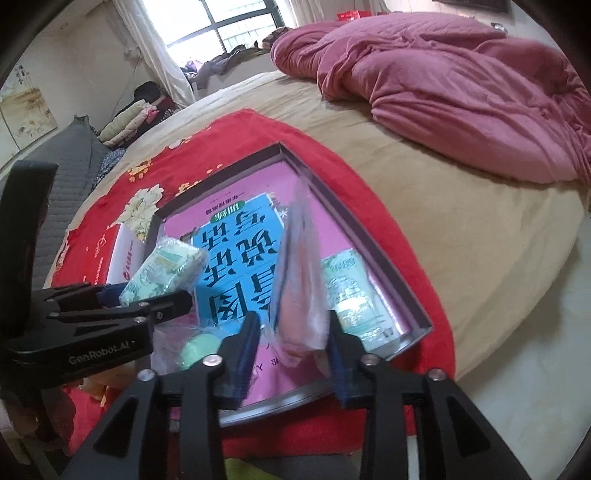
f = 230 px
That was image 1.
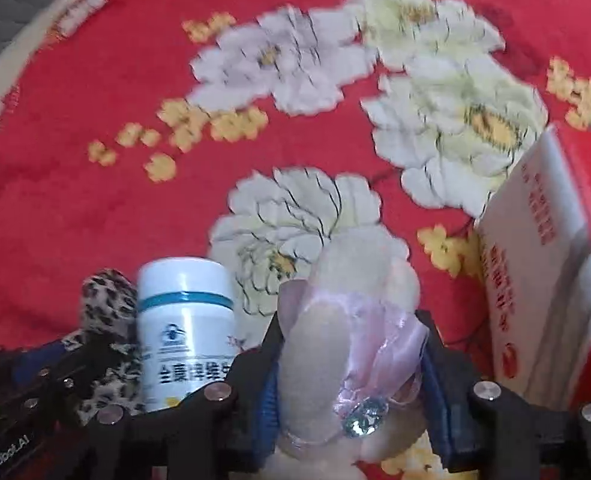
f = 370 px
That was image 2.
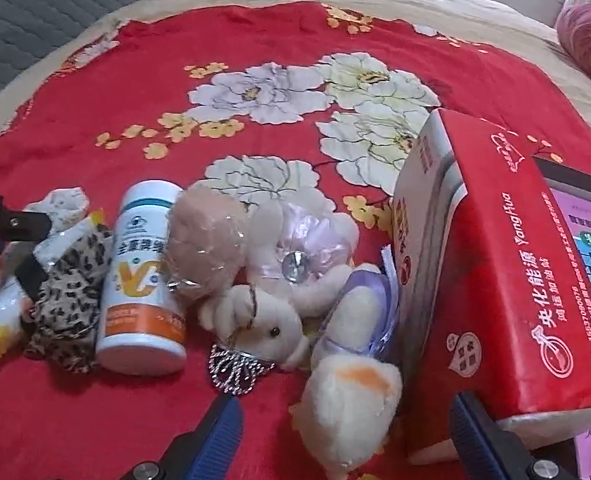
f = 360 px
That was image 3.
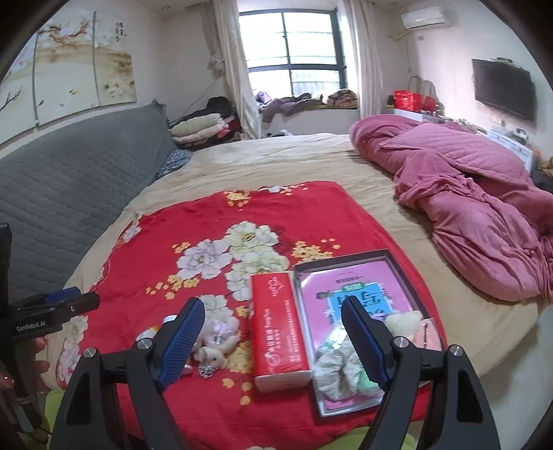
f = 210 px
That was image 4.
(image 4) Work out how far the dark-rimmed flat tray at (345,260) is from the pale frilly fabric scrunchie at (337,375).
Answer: 10.1 in
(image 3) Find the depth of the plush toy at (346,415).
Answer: 4.3 in
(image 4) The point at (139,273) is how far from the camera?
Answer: 20.2 in
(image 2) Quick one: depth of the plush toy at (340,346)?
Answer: 3.3 in
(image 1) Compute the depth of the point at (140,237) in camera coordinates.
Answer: 13.0 in
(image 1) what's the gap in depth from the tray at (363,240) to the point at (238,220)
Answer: 3.6 in
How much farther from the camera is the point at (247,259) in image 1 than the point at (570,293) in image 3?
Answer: 4.3 in
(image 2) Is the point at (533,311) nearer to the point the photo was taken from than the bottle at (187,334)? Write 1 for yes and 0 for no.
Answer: 1
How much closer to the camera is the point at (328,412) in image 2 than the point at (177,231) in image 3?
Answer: 3.1 in
